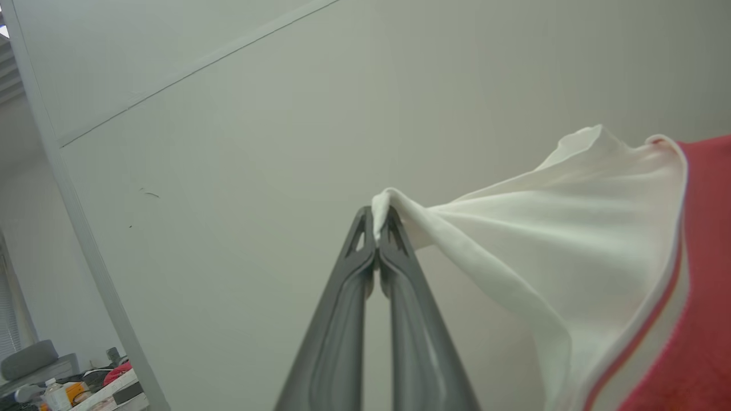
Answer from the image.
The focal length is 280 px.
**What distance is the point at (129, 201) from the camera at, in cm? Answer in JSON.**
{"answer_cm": 43.9}

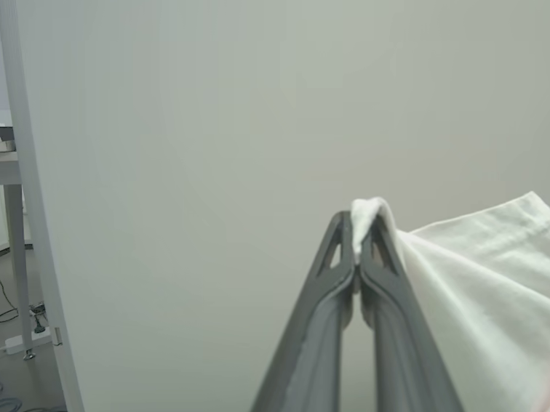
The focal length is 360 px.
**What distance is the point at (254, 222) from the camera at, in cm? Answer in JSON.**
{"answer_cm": 63.2}

